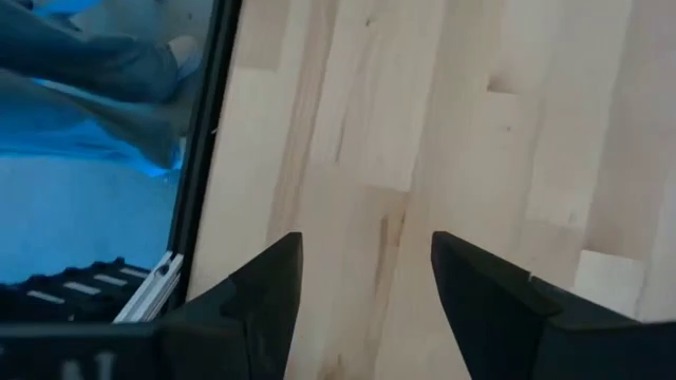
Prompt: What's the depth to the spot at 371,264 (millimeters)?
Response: Roughly 301 millimeters from the viewpoint.

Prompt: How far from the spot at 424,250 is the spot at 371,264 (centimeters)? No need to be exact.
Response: That's roughly 5 centimeters.

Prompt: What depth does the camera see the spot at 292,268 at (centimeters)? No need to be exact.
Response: It's about 9 centimeters away.

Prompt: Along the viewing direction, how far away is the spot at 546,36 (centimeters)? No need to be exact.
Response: 28 centimeters from the camera.

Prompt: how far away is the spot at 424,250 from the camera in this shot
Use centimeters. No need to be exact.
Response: I'd say 29 centimeters.

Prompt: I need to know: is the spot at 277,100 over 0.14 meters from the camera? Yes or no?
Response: yes

